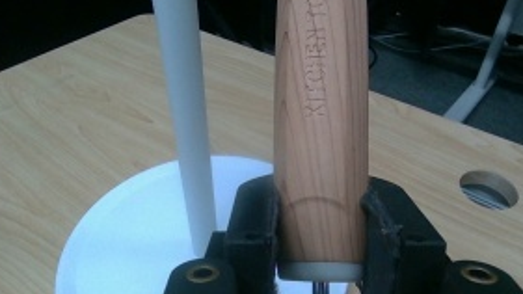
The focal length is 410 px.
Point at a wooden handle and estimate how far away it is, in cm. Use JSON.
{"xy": [322, 8], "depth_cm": 9.4}
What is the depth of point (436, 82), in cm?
158.9
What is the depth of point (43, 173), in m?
0.37
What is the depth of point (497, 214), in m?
0.34
